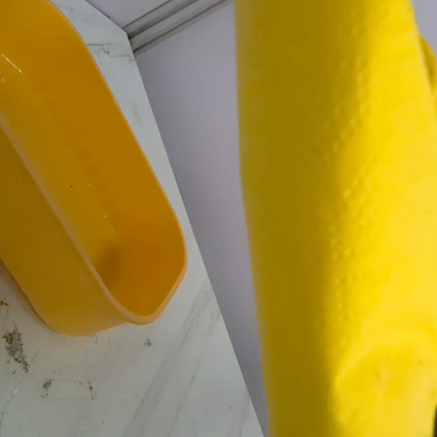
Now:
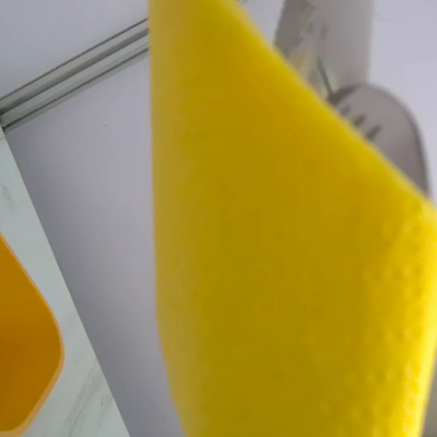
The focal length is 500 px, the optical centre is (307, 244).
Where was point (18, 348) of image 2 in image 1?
[147, 250]
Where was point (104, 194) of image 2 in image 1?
[220, 120]
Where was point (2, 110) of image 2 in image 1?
[132, 33]
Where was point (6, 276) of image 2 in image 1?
[139, 181]
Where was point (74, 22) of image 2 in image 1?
out of view
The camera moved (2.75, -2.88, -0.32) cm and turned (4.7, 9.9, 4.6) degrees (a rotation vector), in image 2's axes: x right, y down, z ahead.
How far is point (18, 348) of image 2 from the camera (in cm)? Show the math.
Match in image 1: (147, 250)
Lens distortion: small, but non-square pixels can throw off triangulation
Depth ≈ 44.3 cm
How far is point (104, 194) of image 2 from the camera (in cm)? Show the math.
Match in image 1: (220, 120)
Lens distortion: small, but non-square pixels can throw off triangulation
Depth ≈ 72.8 cm
